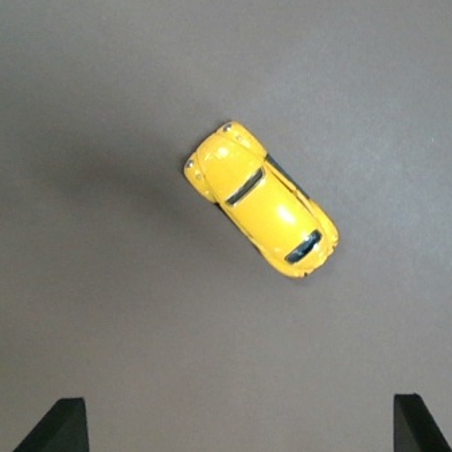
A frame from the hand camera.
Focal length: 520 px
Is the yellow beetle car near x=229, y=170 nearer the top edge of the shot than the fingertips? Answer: yes
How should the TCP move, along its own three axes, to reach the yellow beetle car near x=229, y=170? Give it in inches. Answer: left 0.6 / up 2.7 / forward 5.8
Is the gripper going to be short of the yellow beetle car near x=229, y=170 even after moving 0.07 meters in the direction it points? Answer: yes
